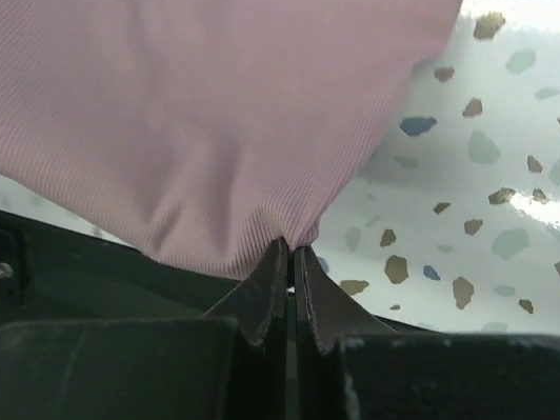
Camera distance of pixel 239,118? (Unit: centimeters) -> I'd say 23.3 cm.
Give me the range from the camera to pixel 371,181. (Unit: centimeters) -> Depth: 24.7 cm.
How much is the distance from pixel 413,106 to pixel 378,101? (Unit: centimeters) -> Around 4.5 cm.
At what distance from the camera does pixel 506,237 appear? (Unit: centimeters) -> It's 22.9 cm away.
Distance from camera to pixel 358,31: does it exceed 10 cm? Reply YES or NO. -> YES
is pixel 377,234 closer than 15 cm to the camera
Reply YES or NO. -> NO
